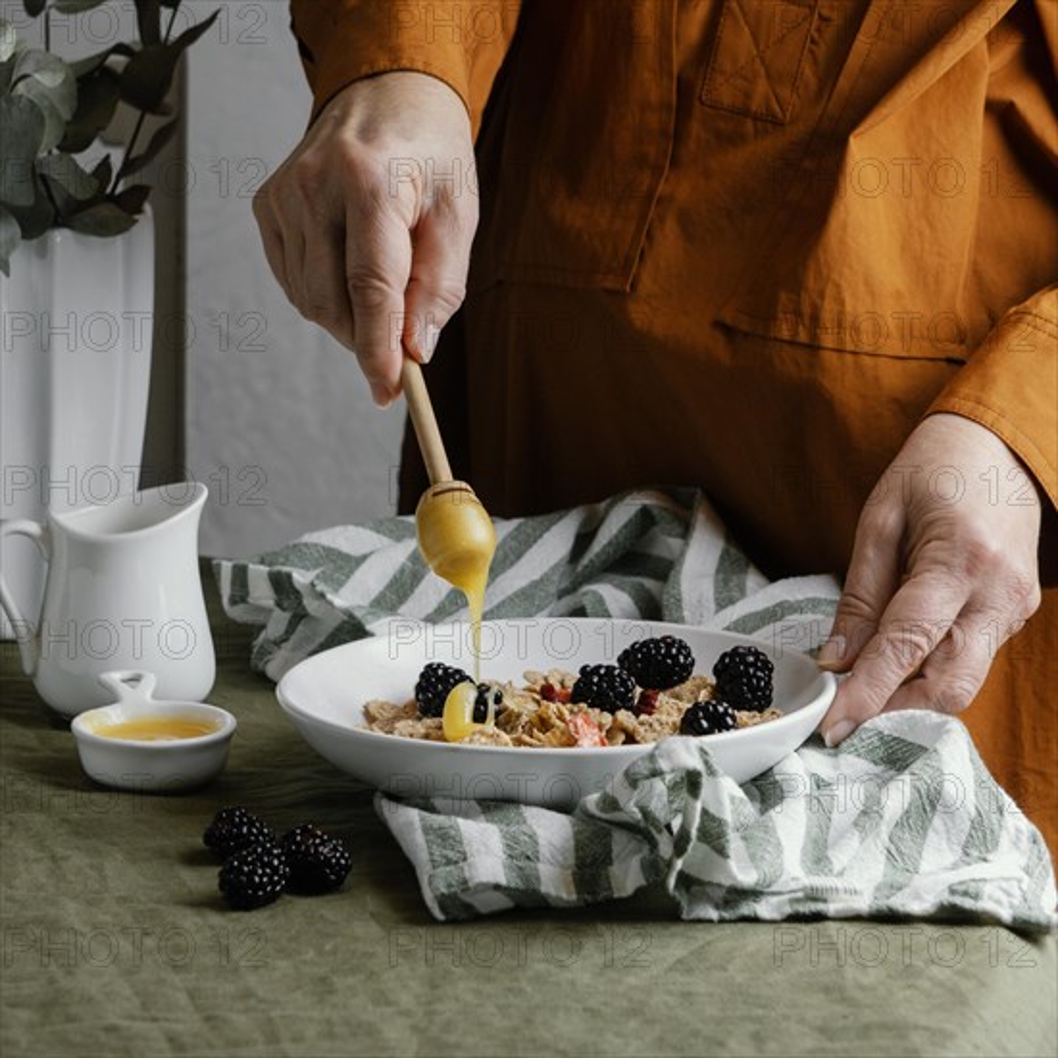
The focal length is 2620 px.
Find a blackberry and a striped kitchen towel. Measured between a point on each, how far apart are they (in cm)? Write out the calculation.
Blackberry: pixel (314, 860), depth ~ 90.9 cm
Striped kitchen towel: pixel (526, 581), depth ~ 123.7 cm
Offset in the image plane ~ 11.6 cm
Depth offset = 123.7 - 90.9 = 32.8 cm
Total distance = sqrt(offset in the image plane**2 + depth offset**2) = sqrt(11.6**2 + 32.8**2) = 34.8 cm
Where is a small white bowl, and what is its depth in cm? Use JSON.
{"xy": [151, 753], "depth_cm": 101.5}
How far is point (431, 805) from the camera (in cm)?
95.6
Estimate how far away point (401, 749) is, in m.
0.95
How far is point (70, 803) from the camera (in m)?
1.01
